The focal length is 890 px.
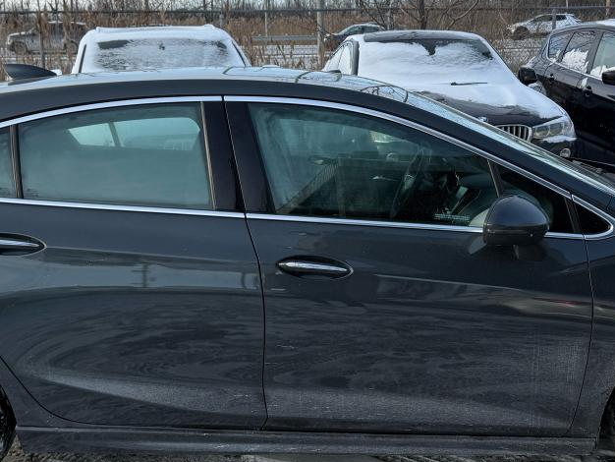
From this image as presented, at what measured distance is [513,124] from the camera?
819 centimetres

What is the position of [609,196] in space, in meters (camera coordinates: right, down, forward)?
(1.14, -0.13, 3.36)

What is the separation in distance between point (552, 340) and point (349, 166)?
98 centimetres

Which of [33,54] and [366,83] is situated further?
[33,54]

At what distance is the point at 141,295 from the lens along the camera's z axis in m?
3.22

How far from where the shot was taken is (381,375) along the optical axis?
324 cm

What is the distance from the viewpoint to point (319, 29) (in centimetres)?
1817

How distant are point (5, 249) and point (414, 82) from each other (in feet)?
21.1

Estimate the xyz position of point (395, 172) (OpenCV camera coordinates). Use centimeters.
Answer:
(33, -22, 331)

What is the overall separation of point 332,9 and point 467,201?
15893 millimetres

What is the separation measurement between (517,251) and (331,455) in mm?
1302

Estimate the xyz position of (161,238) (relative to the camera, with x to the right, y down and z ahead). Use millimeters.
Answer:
(-531, 28, 3222)

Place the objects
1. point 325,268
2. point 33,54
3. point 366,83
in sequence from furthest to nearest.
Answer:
point 33,54 → point 366,83 → point 325,268

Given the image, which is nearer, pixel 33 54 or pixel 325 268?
pixel 325 268

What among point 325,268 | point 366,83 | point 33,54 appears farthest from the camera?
point 33,54

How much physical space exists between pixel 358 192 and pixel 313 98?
1.31 feet

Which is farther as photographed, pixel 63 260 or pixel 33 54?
pixel 33 54

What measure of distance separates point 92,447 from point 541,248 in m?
1.86

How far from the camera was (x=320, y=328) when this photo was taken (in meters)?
3.20

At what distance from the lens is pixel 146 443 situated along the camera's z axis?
3357 mm

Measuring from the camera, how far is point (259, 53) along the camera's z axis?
58.5 feet

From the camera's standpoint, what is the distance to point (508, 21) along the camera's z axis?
66.8 feet

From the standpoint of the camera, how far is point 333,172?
10.9 ft
